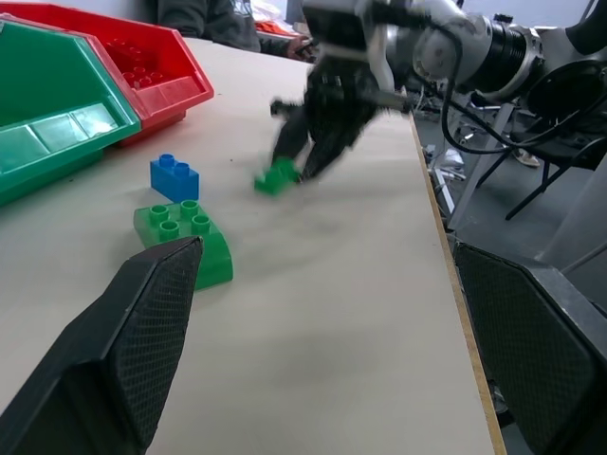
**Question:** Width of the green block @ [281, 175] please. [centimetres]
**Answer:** About 1.7 cm

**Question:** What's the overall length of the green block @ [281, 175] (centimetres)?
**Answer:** About 2.9 cm

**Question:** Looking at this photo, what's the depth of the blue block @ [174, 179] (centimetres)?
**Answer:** About 23.6 cm

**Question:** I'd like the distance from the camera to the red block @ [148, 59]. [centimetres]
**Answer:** About 35.2 cm

